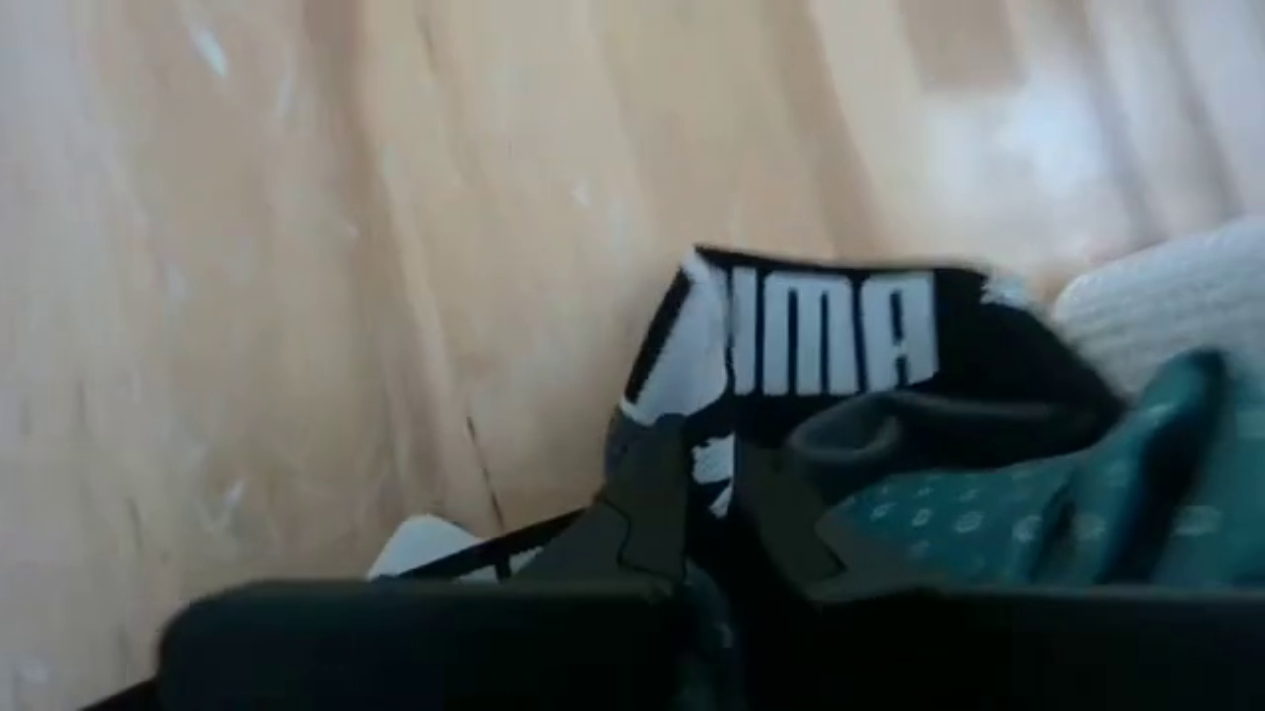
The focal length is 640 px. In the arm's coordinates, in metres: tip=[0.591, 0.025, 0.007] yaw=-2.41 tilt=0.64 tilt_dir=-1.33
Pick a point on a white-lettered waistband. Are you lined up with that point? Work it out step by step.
White-lettered waistband: at (821, 342)
Where the gripper would land, going straight down: (656, 466)
Gap right in the image ≈ 0.028 m
Gap up in the image ≈ 0.023 m
Image right, in the arm's axes = (cos(yaw), sin(yaw)) = (cos(-2.41), sin(-2.41)) = (-0.744, -0.668)
Image up, in the arm's axes = (-sin(yaw), cos(yaw)) = (0.668, -0.744)
Move = gap right · image right + gap up · image up = 0.028 · (-0.744, -0.668) + 0.023 · (0.668, -0.744) = (-0.005, -0.036) m
Target = tip + move = (0.591, 0.025) + (-0.005, -0.036) = (0.586, -0.011) m
Distance to move = √((-0.005)² + (-0.036)²) = 0.036 m
Lined up (within 0.02 m)? 0.036 ≥ 0.02, so no
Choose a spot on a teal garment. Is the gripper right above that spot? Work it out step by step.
Teal garment: at (1028, 502)
Where the gripper would land, going straight down: (656, 466)
Gap right in the image ≈ 0.038 m
Gap up in the image ≈ -0.006 m
Image right, in the arm's axes = (cos(yaw), sin(yaw)) = (cos(-2.41), sin(-2.41)) = (-0.744, -0.668)
Image up, in the arm's axes = (-sin(yaw), cos(yaw)) = (0.668, -0.744)
Move = gap right · image right + gap up · image up = 0.038 · (-0.744, -0.668) + (-0.006) · (0.668, -0.744) = (-0.032, -0.021) m
Target = tip + move = (0.591, 0.025) + (-0.032, -0.021) = (0.559, 0.004) m
Distance to move = √((-0.032)² + (-0.021)²) = 0.038 m
Lined up (within 0.02 m)? 0.038 ≥ 0.02, so no
